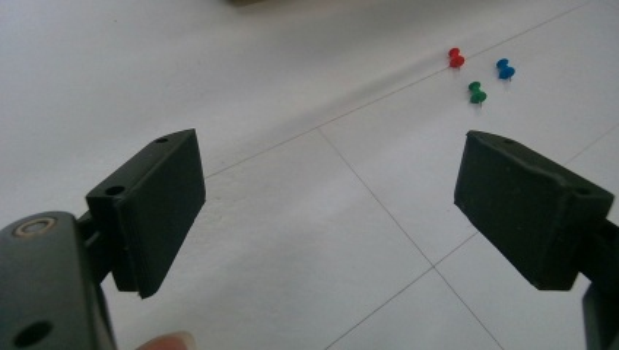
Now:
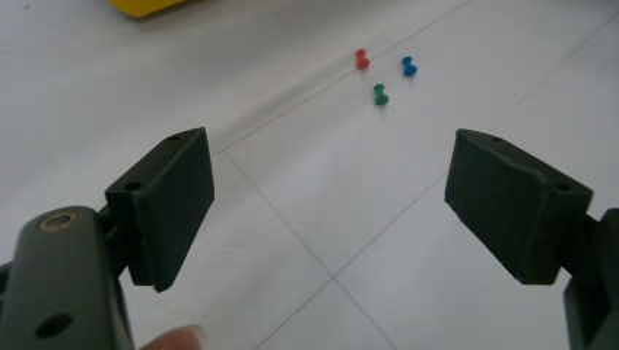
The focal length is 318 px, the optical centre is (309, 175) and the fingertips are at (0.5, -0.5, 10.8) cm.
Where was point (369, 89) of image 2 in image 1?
[463, 86]
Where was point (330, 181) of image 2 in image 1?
[426, 169]
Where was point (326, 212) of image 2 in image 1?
[422, 199]
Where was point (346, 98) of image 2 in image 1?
[439, 93]
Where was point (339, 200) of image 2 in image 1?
[436, 189]
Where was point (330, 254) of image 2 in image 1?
[428, 242]
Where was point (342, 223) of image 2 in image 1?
[440, 212]
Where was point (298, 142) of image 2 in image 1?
[392, 128]
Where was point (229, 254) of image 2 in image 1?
[323, 229]
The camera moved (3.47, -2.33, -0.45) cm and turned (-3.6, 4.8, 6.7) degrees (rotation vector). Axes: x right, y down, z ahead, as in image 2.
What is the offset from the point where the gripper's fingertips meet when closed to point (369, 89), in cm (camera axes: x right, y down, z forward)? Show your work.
In image 1: (463, 86)
Lens distortion: small
Corrected for the turn = (463, 86) rotated by (3.6, -4.8, -6.7) degrees = (422, 52)
Disparity in x = 422 − 369 = 53 px
Pixels from centre = 422 − 309 = 113 px
Depth = (focal length × move right − pixels from centre × move ahead) ÷ disparity = (318 × 3.47 − 113 × (-0.45)) ÷ 53 = (1103.46 − (-50.85)) ÷ 53 = 1154.31 ÷ 53 = 21.8 cm
Right of the camera = (x − centre x) × depth ÷ focal length = (369 − 309) × 21.8 ÷ 318 = 4.1 cm
Down from the camera = (y − centre y) × depth ÷ focal length = (89 − 175) × 21.8 ÷ 318 = -5.9 cm
Offset = (right, down, depth) − fingertips = (4.1, -5.9, 21.8) − (0.5, -0.5, 10.8) = (3.6, -5.4, 11.0) cm
If I closed now, would that point be between the fingertips? no
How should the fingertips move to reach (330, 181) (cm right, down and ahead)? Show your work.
In image 1: (426, 169)
Lens distortion: small
Corrected for the turn = (426, 169) rotated by (3.6, -4.8, -6.7) degrees = (394, 138)
Disparity in x = 394 − 330 = 64 px
Pixels from centre = 394 − 309 = 85 px
Depth = (focal length × move right − pixels from centre × move ahead) ÷ disparity = (318 × 3.47 − 85 × (-0.45)) ÷ 64 = (1103.46 − (-38.25)) ÷ 64 = 1141.71 ÷ 64 = 17.8 cm
Right of the camera = (x − centre x) × depth ÷ focal length = (330 − 309) × 17.8 ÷ 318 = 1.2 cm
Down from the camera = (y − centre y) × depth ÷ focal length = (181 − 175) × 17.8 ÷ 318 = 0.3 cm
Offset = (right, down, depth) − fingertips = (1.2, 0.3, 17.8) − (0.5, -0.5, 10.8) = (0.7, 0.8, 7.0) cm
If I closed now, would that point be between the fingertips? no
